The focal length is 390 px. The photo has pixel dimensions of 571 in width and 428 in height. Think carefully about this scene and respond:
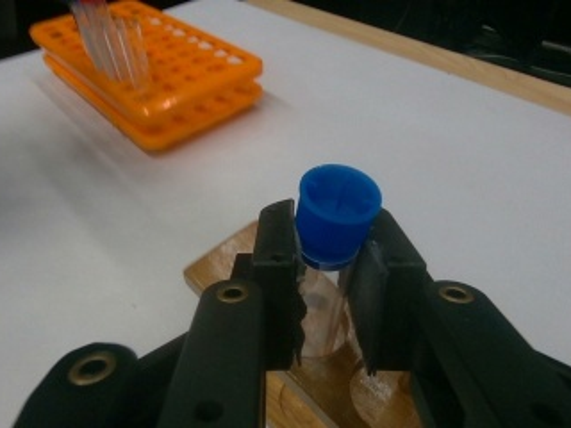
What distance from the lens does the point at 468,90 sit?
382 mm

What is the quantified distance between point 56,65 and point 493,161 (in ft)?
1.381

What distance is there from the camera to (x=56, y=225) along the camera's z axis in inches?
10.50

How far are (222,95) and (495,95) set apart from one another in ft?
0.856

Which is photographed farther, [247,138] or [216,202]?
[247,138]

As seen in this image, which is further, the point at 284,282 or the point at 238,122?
the point at 238,122

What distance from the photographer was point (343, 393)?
0.103 m

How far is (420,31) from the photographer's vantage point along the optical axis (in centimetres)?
153.0

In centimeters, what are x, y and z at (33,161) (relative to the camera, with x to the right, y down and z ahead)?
(-21.0, -4.4, 31.8)

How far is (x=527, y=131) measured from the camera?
0.333 metres

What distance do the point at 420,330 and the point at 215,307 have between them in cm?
3.8

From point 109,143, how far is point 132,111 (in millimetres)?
66

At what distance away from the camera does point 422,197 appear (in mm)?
279

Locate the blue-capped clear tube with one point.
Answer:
[338,214]

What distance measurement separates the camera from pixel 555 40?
181.6cm

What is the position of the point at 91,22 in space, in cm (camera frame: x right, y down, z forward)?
(-14.1, -13.9, 27.8)

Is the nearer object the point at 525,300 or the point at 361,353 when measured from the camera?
the point at 361,353

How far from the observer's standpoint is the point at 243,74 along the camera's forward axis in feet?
1.057
